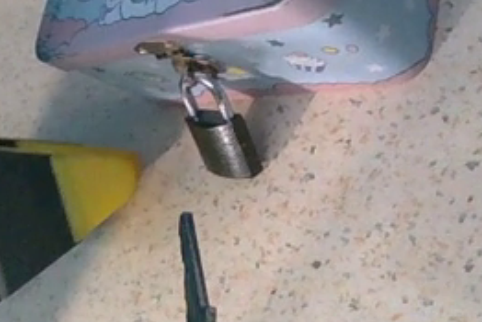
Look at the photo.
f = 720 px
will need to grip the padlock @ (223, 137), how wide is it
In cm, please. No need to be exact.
2 centimetres
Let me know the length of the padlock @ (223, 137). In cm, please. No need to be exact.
5 centimetres
